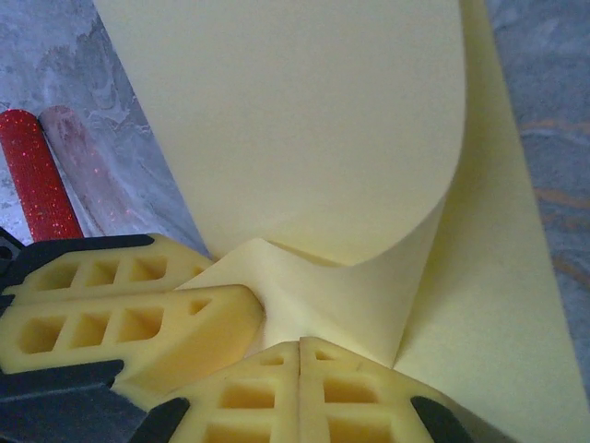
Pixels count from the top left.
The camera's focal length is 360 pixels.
**For this image, determine the depth of the table near 55,55. Use m. Format: JSON**
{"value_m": 0.233}

**How far does the surface at 101,169 lie from the point of view of this shot? Use m. Format: JSON**
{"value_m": 0.225}

**is the surface at 134,142 behind the surface at 401,413 depth-wise
Format: JSON**
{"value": true}

**What's the distance from my viewpoint to the surface at 188,242? Use m. Format: JSON**
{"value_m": 0.142}

